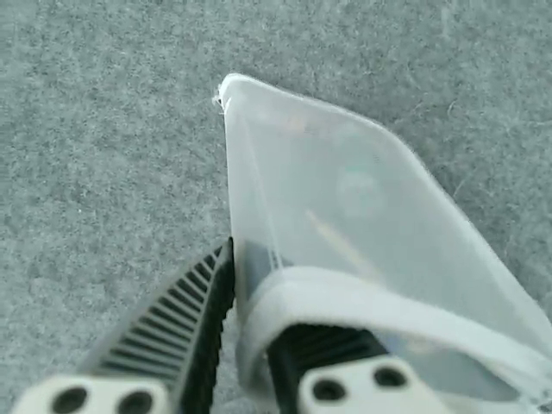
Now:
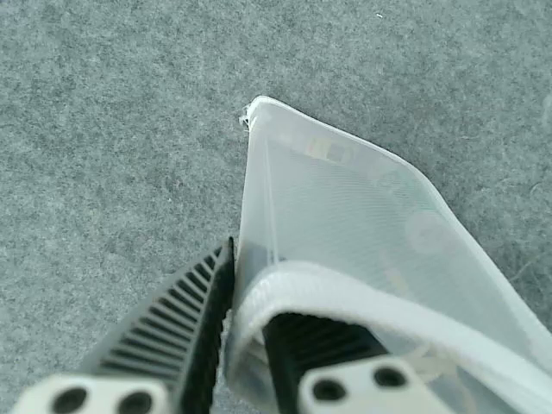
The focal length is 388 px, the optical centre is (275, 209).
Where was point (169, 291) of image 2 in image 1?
on the gripper
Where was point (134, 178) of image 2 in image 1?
[39, 199]
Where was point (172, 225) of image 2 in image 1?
[90, 236]
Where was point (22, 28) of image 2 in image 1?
out of view
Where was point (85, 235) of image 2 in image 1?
[5, 267]
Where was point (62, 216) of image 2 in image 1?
out of view
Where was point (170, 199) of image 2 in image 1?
[81, 211]
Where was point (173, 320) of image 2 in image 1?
on the gripper
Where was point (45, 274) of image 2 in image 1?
out of view
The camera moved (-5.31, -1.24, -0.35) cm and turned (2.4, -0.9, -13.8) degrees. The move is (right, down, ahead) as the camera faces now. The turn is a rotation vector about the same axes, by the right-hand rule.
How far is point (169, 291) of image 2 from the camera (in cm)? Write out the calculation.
Same point in image 1: it moves with the camera, so can't triangulate
Depth ≈ 10.4 cm
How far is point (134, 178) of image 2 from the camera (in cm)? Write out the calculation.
Same point in image 1: (39, 199)
Lens distortion: small
Corrected for the turn = (39, 199) rotated by (-2.4, 0.9, 13.8) degrees = (55, 161)
Disparity in x = 55 − 134 = -79 px
Pixels from centre = 55 − 275 = -220 px
Depth = (focal length × move right − pixels from centre × move ahead) ÷ disparity = (388 × (-5.31) − (-220) × (-0.35)) ÷ (-79) = (-2060.28 − 77) ÷ (-79) = -2137.28 ÷ (-79) = 27.1 cm
